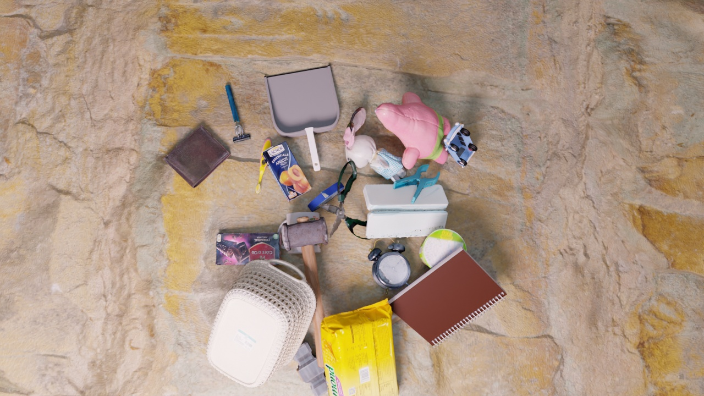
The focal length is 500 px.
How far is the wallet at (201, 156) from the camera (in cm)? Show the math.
Edges: (178, 174), (215, 137)
Actual size ~ 12.1 cm
Size in pixels = sqrt((215 - 178)**2 + (174 - 137)**2) = 52 px
Distance from the camera = focal length * actual size / size in pixels = 500 * 12.1 / 52 = 116.3 cm
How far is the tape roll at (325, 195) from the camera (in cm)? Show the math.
Edges: (308, 207), (338, 186)
Actual size ~ 8.5 cm
Size in pixels = sqrt((338 - 308)**2 + (207 - 186)**2) = 37 px
Distance from the camera = focal length * actual size / size in pixels = 500 * 8.5 / 37 = 114.9 cm
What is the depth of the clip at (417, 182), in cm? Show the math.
Edges: (393, 188), (439, 173)
Actual size ~ 11.3 cm
Size in pixels = sqrt((439 - 393)**2 + (188 - 173)**2) = 48 px
Distance from the camera = focal length * actual size / size in pixels = 500 * 11.3 / 48 = 117.7 cm
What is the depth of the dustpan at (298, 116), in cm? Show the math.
Edges: (298, 70), (316, 170)
Actual size ~ 24.3 cm
Size in pixels = sqrt((316 - 298)**2 + (170 - 70)**2) = 102 px
Distance from the camera = focal length * actual size / size in pixels = 500 * 24.3 / 102 = 119.1 cm
